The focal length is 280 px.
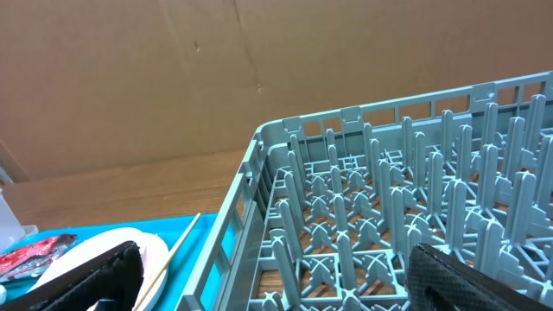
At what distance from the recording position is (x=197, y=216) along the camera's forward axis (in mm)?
418

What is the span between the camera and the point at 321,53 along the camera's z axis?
53.3cm

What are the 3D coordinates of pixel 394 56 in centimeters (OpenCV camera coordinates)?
(22.3, -18.1, 51.6)

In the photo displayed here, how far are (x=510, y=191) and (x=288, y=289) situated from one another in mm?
266

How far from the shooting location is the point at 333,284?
0.875 feet

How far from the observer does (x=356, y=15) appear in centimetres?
49.5

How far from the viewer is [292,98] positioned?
0.58 m

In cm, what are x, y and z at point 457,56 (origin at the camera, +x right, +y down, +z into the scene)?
(33.0, -17.6, 50.0)

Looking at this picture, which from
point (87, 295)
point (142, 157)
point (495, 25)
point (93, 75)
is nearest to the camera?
point (87, 295)

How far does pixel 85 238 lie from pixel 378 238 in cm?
45.3

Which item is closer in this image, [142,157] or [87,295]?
[87,295]

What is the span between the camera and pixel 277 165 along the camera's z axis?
1.554ft

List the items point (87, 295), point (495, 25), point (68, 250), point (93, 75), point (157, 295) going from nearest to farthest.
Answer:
point (87, 295)
point (157, 295)
point (68, 250)
point (495, 25)
point (93, 75)

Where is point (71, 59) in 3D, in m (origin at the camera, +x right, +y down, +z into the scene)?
(-0.453, -0.213, 0.620)

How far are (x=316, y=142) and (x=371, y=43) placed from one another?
8.63 inches

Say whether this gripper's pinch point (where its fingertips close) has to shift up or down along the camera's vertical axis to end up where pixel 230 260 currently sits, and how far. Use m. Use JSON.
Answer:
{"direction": "down", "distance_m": 0.063}

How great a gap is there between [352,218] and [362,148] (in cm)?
14.1

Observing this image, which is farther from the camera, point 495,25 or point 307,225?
point 495,25

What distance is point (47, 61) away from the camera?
0.63 metres

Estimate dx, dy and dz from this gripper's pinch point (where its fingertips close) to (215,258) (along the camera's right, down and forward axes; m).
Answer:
(-0.047, 0.049, 0.131)

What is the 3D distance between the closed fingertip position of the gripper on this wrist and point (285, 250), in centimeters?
15.4

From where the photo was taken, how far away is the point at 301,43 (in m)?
0.53

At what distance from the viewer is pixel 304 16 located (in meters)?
0.51

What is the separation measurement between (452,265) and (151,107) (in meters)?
0.68

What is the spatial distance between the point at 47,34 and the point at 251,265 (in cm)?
67.4

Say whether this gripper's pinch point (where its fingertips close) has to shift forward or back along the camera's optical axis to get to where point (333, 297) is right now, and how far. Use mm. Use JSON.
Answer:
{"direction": "forward", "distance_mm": 151}

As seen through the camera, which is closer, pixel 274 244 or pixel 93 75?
pixel 274 244
